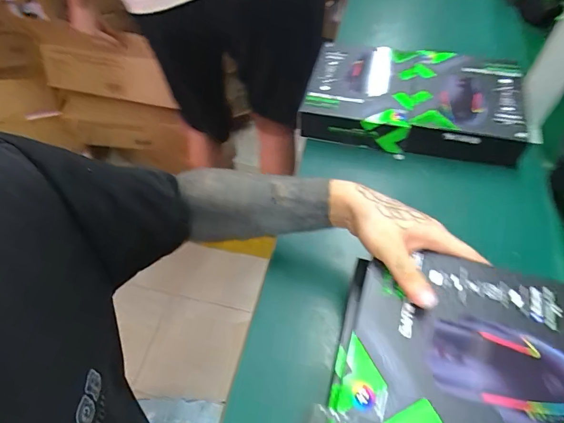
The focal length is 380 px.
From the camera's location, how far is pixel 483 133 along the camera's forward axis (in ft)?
1.656

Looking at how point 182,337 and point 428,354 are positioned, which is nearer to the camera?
point 428,354

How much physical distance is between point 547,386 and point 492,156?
0.331 m

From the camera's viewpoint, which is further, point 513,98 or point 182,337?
point 182,337

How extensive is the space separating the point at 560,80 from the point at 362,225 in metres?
0.407

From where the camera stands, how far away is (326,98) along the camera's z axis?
555 mm

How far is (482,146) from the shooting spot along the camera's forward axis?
51.5 centimetres

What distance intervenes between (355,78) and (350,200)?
0.942 ft

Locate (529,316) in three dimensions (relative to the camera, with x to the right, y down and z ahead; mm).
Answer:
(205, 87, 312)

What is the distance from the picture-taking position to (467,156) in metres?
0.534

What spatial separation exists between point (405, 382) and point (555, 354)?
4.61 inches

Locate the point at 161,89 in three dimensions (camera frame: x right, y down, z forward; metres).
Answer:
(-0.498, -0.502, 1.552)

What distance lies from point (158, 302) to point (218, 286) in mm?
192

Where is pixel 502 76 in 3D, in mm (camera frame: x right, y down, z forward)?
(331, -202, 565)

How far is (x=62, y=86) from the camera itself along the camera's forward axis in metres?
1.106

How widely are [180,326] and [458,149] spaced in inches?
36.85

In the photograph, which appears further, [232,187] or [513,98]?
[513,98]

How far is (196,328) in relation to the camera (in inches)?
44.85

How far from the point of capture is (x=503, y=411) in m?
0.273

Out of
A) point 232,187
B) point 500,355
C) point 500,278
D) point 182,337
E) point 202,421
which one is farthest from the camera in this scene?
point 182,337

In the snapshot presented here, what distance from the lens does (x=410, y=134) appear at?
0.530 metres

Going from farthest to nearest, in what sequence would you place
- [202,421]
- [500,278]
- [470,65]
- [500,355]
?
1. [470,65]
2. [202,421]
3. [500,278]
4. [500,355]

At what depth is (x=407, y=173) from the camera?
56.9 centimetres
